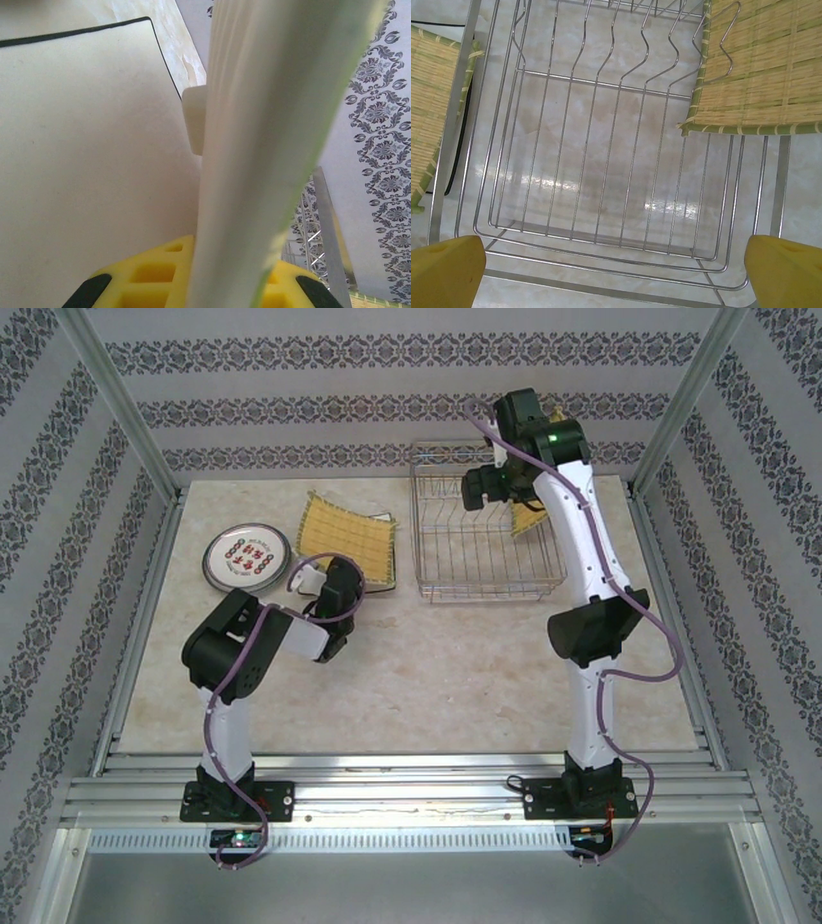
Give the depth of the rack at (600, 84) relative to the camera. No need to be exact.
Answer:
14 inches
